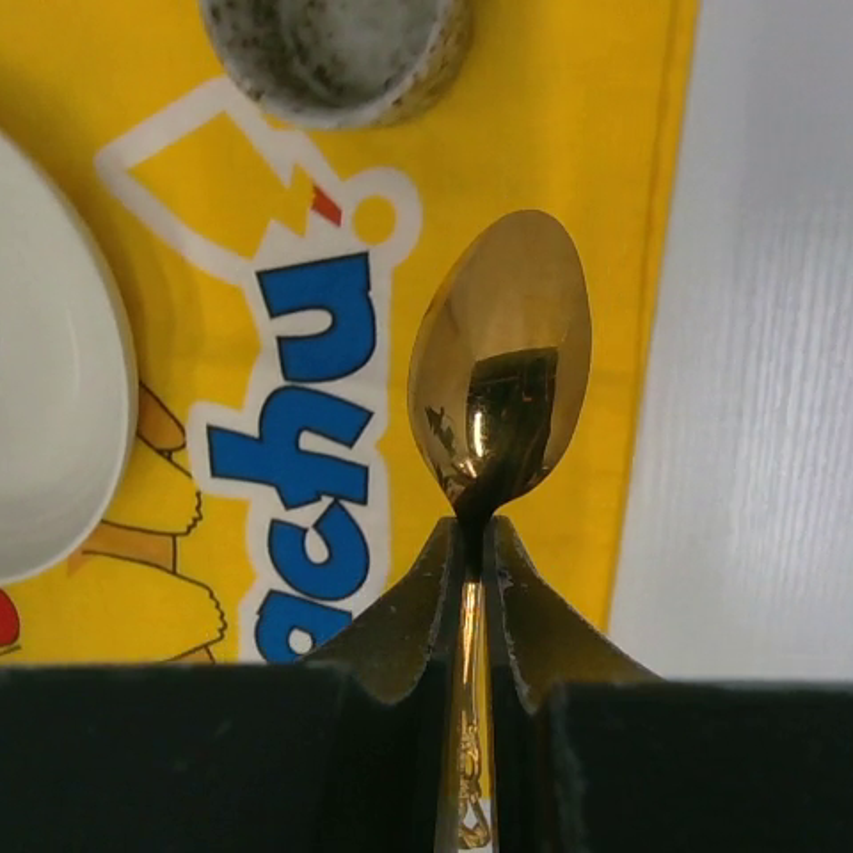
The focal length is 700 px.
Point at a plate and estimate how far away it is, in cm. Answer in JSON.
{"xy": [29, 354], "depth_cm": 27.3}
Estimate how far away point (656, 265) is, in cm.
22.3
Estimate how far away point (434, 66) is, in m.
0.19
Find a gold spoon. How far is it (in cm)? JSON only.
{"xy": [503, 342], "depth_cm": 13.8}
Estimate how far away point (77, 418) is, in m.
0.28
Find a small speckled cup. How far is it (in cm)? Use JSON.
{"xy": [322, 63], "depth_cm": 21.9}
